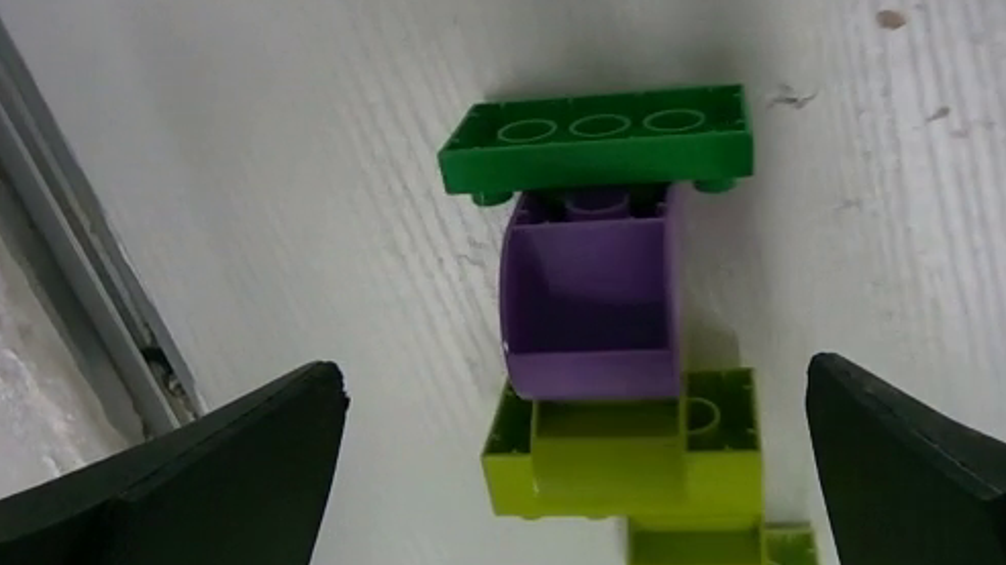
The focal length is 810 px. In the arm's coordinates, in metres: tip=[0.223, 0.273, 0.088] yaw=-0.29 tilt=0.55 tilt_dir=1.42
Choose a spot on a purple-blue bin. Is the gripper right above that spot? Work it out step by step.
Purple-blue bin: pixel (586, 280)
Going straight down, the gripper lands at: (574, 371)
Offset right in the image: about 0.002 m
Offset up in the image: about 0.015 m
Image right, in the arm's axes = (cos(yaw), sin(yaw)) = (cos(-0.29), sin(-0.29)) = (0.958, -0.286)
Image up, in the arm's axes = (-sin(yaw), cos(yaw)) = (0.286, 0.958)
Move = offset right * image right + offset up * image up = 0.002 * (0.958, -0.286) + 0.015 * (0.286, 0.958) = (0.006, 0.014) m
Goal = tip + move = (0.223, 0.273) + (0.006, 0.014) = (0.229, 0.287) m
Distance to move = sqrt(0.006^2 + 0.014^2) = 0.015 m
Lined up (within 0.02 m)? 0.015 < 0.02, so yes
